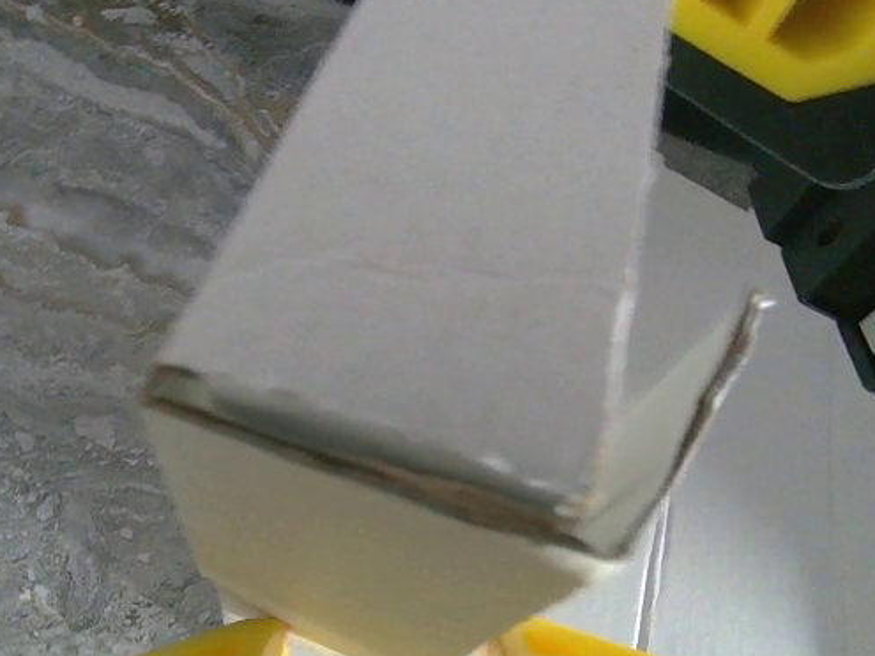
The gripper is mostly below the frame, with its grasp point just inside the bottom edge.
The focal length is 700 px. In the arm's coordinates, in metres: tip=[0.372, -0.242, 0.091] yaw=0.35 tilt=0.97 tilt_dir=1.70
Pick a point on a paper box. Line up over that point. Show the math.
Paper box: pixel (407, 450)
Where the gripper would land: (377, 651)
Offset right in the picture ≈ -0.014 m, after correcting for the viewing angle (in raw pixels, the point is right of the landing spot)
Offset up in the picture ≈ 0.006 m
Picture right, in the arm's axes = (cos(yaw), sin(yaw)) = (cos(0.35), sin(0.35)) = (0.939, 0.343)
Picture up, in the arm's axes = (-sin(yaw), cos(yaw)) = (-0.343, 0.939)
Move = offset right * picture right + offset up * picture up = -0.014 * (0.939, 0.343) + 0.006 * (-0.343, 0.939) = (-0.015, 0.001) m
Goal = tip + move = (0.372, -0.242) + (-0.015, 0.001) = (0.357, -0.241) m
Distance to move = sqrt((-0.015)^2 + 0.001^2) = 0.015 m
Lined up to begin with (within 0.02 m)? 0.015 < 0.02, so yes
